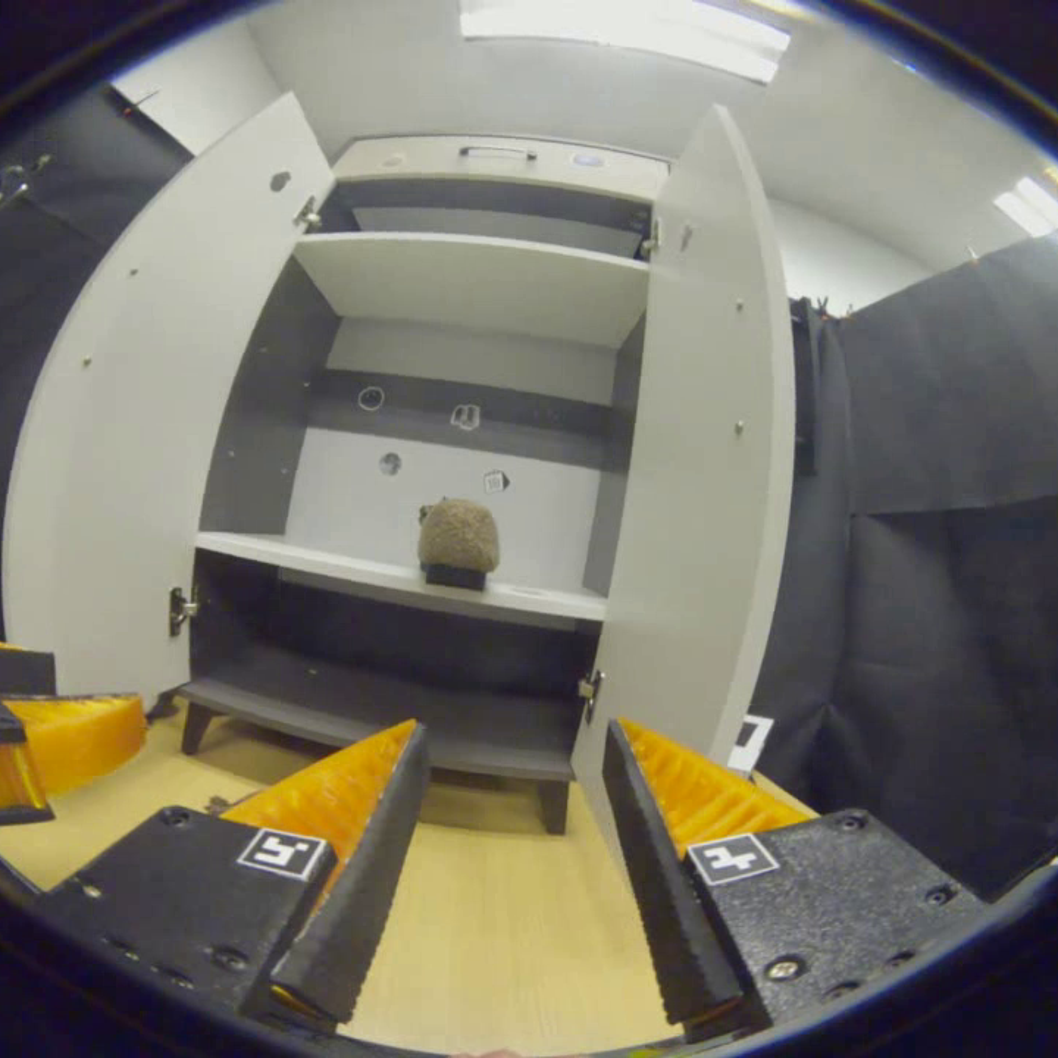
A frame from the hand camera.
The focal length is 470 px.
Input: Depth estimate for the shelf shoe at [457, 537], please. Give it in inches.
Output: 15.7 inches
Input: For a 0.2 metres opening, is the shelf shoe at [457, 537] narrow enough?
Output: Yes
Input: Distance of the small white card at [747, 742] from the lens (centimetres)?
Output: 60.3 centimetres
